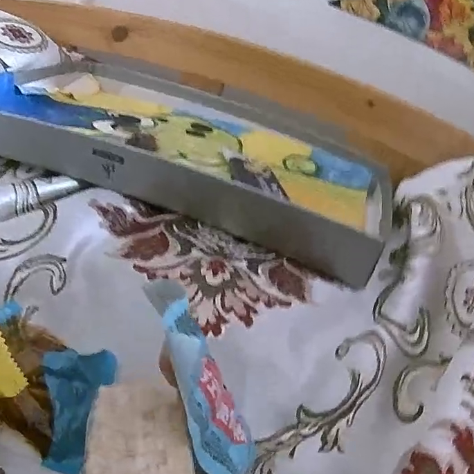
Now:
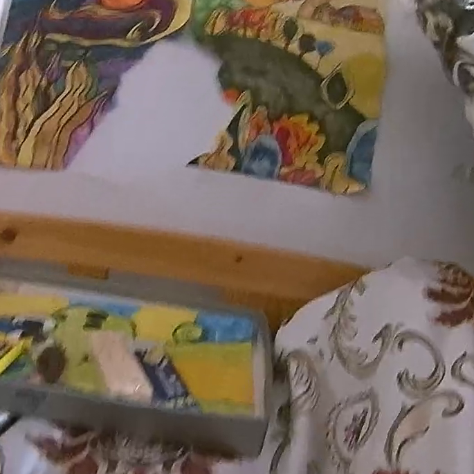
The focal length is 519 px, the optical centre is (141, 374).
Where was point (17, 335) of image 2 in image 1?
[109, 123]
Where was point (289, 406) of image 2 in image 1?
[406, 248]
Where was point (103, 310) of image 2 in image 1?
[210, 123]
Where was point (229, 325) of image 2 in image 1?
[346, 169]
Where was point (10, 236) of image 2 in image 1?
[121, 34]
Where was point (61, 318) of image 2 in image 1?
[162, 121]
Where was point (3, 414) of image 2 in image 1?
[72, 182]
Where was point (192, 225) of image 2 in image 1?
[322, 64]
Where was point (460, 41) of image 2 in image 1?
out of view
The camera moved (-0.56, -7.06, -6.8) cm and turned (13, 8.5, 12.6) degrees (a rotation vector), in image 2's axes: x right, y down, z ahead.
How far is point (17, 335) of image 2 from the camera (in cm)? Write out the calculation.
Match in image 1: (109, 123)
Lens distortion: too large to triangulate
Depth ~ 55.0 cm
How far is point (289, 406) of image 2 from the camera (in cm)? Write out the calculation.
Match in image 1: (406, 248)
Lens distortion: too large to triangulate
Depth ~ 41.6 cm
